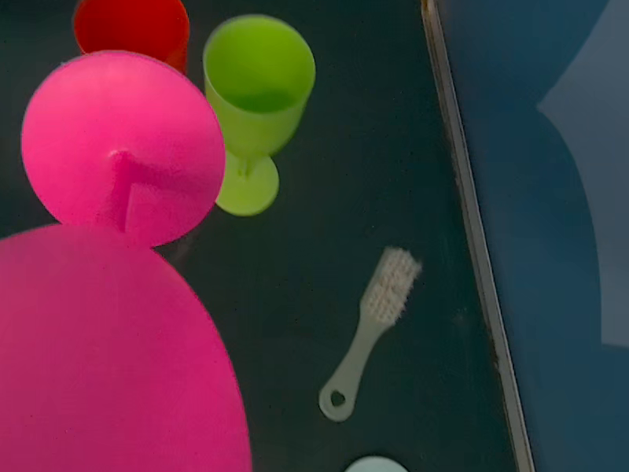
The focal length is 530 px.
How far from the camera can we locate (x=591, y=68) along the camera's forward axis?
48.3cm

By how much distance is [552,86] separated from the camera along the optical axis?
1.743 feet

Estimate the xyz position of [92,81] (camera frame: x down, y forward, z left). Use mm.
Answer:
(-45, 157, 70)

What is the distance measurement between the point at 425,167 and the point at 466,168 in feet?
0.23

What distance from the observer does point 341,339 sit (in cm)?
50.1

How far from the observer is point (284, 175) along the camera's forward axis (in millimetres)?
550

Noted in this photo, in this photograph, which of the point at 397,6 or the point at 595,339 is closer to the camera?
the point at 595,339

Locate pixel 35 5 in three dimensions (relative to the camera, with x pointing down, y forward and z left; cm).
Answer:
(-24.0, 55.9, 31.3)

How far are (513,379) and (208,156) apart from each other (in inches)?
18.01

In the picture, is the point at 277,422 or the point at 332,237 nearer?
the point at 277,422

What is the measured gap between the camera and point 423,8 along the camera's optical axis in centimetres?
70.9

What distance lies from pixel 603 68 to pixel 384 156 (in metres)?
0.20

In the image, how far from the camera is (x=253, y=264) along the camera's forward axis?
0.51m

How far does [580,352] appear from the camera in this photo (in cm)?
49.0

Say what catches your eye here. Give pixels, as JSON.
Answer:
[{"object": "standing red glass", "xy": [131, 19]}]

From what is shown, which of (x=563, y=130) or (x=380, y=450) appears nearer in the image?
(x=380, y=450)

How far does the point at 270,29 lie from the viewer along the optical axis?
0.41 metres

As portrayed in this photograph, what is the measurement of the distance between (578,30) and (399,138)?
17.9 centimetres
